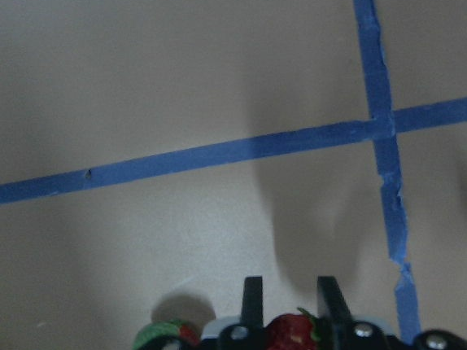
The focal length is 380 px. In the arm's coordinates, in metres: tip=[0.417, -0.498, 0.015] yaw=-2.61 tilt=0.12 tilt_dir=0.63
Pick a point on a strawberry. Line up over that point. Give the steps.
Strawberry: pixel (297, 336)
Spot straight below the gripper: (290, 300)
Offset right in the image ≈ 0.005 m
Offset up in the image ≈ 0.002 m
Image right, in the arm's axes = (cos(yaw), sin(yaw)) = (cos(-2.61), sin(-2.61)) = (-0.862, -0.507)
Image up, in the arm's axes = (-sin(yaw), cos(yaw)) = (0.507, -0.862)
Move = offset right · image right + offset up · image up = 0.005 · (-0.862, -0.507) + 0.002 · (0.507, -0.862) = (-0.003, -0.004) m
Goal = tip + move = (0.417, -0.498) + (-0.003, -0.004) = (0.414, -0.502) m
Distance to move = √((-0.003)² + (-0.004)²) = 0.005 m
Already lined up (within 0.02 m)? 0.005 < 0.02, so yes
